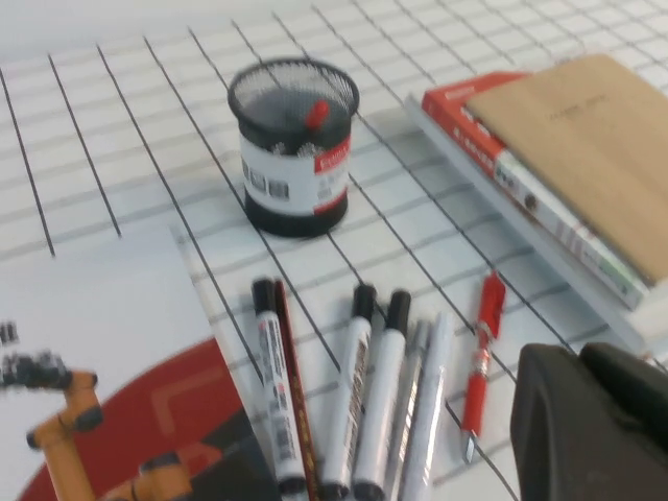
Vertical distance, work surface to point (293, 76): 3.4 inches
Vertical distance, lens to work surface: 13.4 inches
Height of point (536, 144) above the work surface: 2.2 inches
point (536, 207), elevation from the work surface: 1.6 inches
